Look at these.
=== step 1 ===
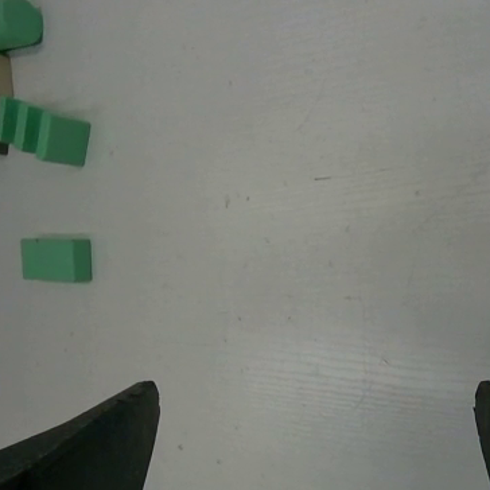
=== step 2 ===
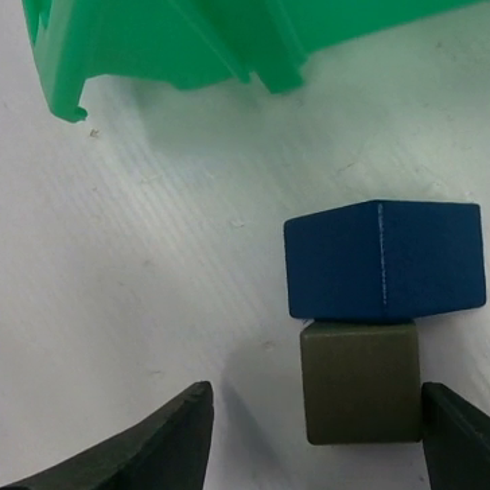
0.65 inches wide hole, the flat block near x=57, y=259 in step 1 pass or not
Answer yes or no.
No
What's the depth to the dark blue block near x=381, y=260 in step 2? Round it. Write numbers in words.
Five inches
